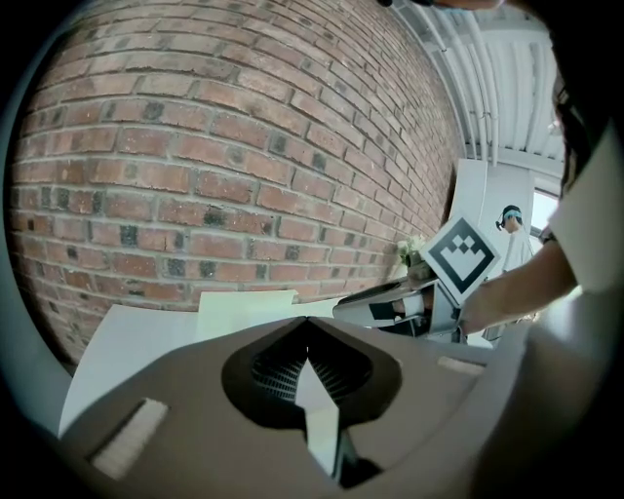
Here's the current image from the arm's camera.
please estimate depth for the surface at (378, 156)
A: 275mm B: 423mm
B
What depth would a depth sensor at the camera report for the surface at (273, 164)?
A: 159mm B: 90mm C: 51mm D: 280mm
D
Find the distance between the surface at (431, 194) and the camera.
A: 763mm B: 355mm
A
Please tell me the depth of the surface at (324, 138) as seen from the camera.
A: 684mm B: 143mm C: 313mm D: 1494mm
C
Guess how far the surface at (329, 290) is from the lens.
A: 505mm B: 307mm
A
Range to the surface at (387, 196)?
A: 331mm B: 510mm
B
